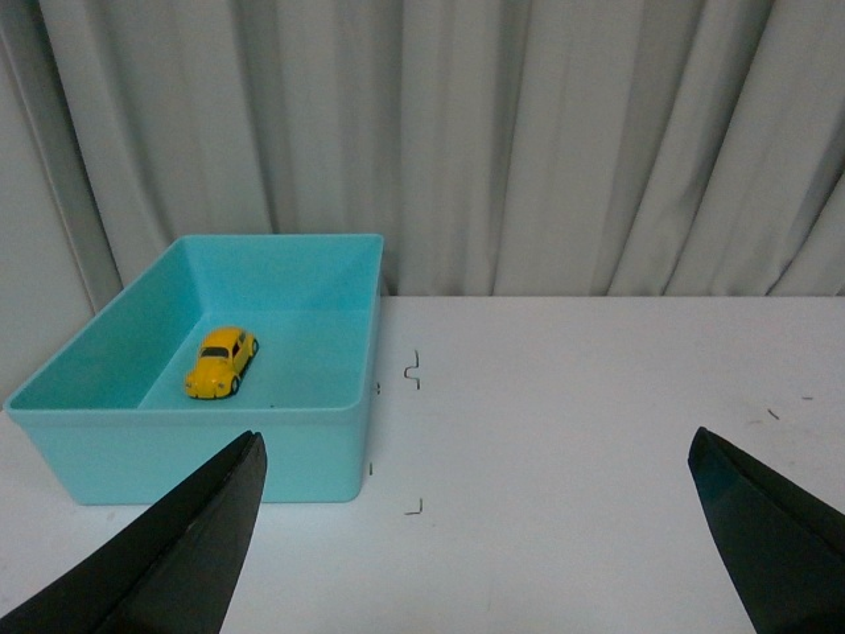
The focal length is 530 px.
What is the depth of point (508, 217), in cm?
60.1
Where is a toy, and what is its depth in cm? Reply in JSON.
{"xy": [227, 350], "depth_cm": 50.9}
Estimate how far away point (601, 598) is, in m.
0.34
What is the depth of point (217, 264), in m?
0.60
